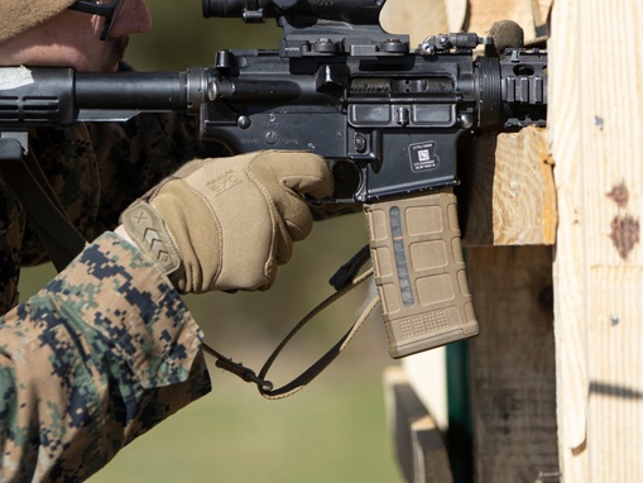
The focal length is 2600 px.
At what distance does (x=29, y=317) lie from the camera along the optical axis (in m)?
4.22

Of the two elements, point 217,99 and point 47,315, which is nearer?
point 47,315

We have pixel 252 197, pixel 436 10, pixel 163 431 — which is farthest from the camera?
pixel 163 431

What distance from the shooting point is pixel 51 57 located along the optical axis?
4953 millimetres

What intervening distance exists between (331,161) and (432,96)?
0.90 feet

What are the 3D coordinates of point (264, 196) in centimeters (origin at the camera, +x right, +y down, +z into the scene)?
(-10, -8, 474)

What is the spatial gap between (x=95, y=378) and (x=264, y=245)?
1.98 feet

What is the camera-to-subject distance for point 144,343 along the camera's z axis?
4.28 meters

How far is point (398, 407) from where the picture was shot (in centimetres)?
674

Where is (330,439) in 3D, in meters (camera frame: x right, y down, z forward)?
(0.05, 1.10, 14.49)

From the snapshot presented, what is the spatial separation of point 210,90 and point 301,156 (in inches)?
10.4

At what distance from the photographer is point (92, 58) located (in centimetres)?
508

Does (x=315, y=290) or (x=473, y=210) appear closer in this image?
(x=473, y=210)

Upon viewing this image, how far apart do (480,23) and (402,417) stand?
55.5 inches

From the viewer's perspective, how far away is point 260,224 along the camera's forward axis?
184 inches

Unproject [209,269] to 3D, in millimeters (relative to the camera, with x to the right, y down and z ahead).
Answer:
(-198, 50, 4585)

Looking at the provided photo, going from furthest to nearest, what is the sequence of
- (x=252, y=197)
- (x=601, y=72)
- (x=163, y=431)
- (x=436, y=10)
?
(x=163, y=431), (x=436, y=10), (x=252, y=197), (x=601, y=72)

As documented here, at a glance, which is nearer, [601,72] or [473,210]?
[601,72]

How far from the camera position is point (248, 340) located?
17608 mm

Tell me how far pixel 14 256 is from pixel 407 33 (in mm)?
1005

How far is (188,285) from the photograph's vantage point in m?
4.56

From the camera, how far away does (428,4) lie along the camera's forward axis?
5658 millimetres

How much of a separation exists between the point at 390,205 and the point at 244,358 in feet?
40.1
